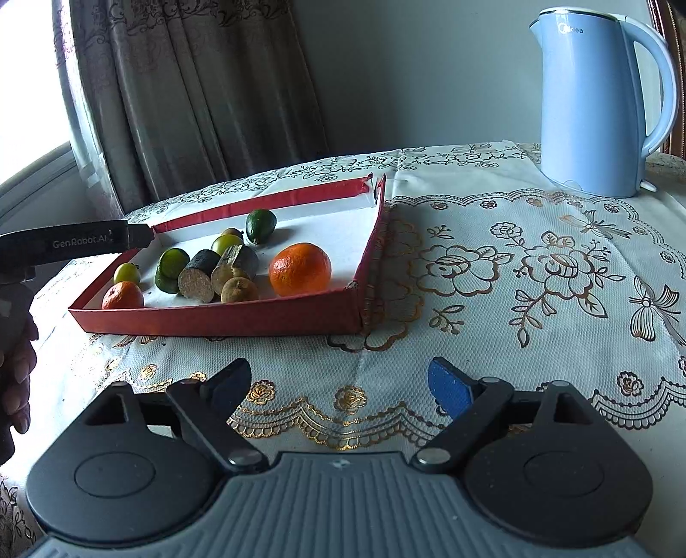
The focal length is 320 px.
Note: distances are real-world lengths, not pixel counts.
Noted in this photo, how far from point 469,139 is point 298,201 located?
79.7cm

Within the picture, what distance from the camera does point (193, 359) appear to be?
0.21 meters

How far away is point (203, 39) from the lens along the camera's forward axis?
2.264ft

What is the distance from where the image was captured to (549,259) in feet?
0.67

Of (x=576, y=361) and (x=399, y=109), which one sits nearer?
(x=576, y=361)

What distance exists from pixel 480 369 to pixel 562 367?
0.05 m

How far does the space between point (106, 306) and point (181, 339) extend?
97 mm

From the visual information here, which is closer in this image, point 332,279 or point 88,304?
point 332,279

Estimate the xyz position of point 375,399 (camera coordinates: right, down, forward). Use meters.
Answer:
(0.018, 0.057, 0.153)

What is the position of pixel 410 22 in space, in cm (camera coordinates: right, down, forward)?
(22.6, -83.9, 75.0)

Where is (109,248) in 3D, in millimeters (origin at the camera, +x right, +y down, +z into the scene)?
(-145, -23, 163)

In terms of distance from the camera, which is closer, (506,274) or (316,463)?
(316,463)

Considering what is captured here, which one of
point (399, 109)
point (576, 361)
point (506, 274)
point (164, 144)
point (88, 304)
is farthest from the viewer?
point (399, 109)

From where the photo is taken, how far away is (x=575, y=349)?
0.466ft

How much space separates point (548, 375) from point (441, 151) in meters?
0.45

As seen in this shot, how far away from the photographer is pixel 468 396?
3.56 inches

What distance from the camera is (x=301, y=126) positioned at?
1168 mm

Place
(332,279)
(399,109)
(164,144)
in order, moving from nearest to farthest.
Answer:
(332,279) → (164,144) → (399,109)

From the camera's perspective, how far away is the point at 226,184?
593 millimetres

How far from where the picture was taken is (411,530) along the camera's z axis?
0.125 ft

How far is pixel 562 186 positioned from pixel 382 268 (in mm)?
262

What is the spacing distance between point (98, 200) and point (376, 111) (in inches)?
38.03

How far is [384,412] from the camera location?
146 mm
